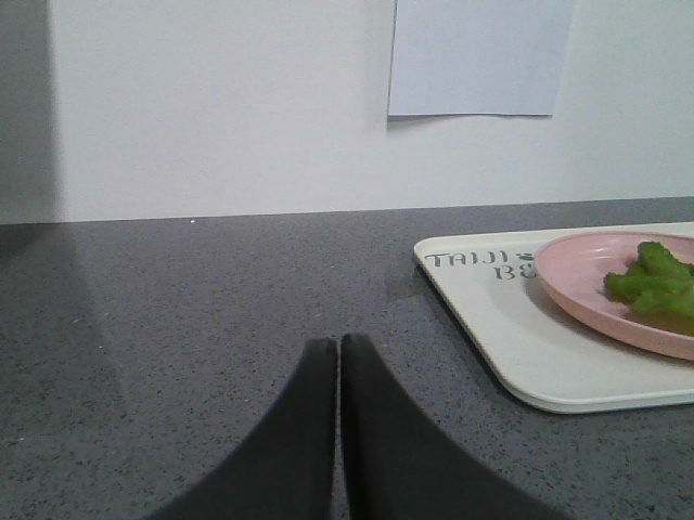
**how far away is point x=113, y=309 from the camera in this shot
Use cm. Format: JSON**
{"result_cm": 43.4}

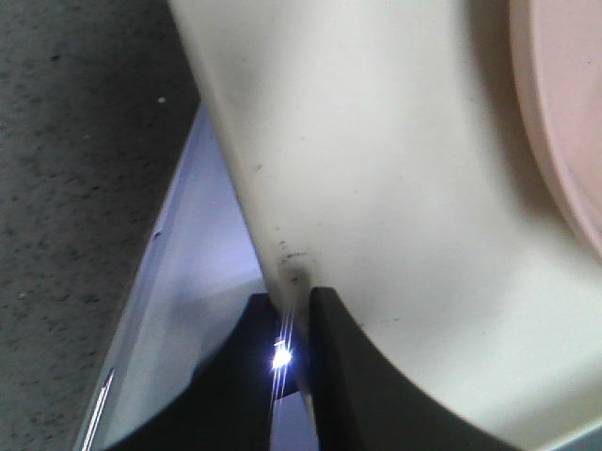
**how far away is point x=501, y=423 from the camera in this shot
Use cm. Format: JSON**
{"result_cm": 15.2}

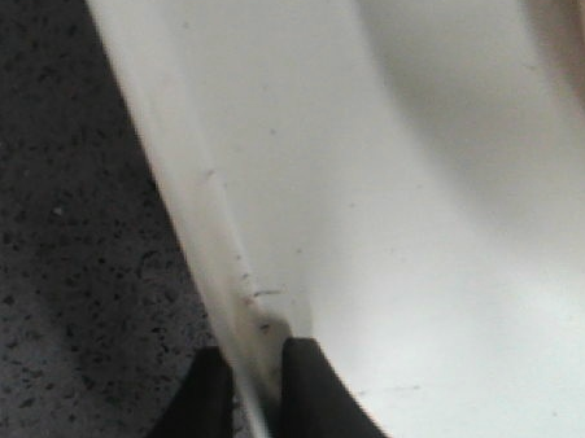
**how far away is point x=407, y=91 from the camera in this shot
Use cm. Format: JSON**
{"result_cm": 13.0}

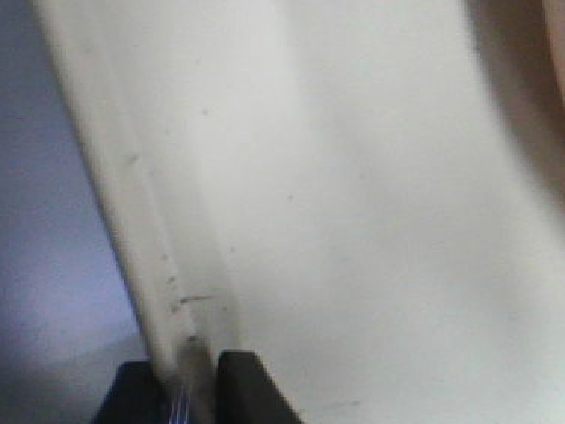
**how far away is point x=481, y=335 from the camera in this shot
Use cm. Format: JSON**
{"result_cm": 15.3}

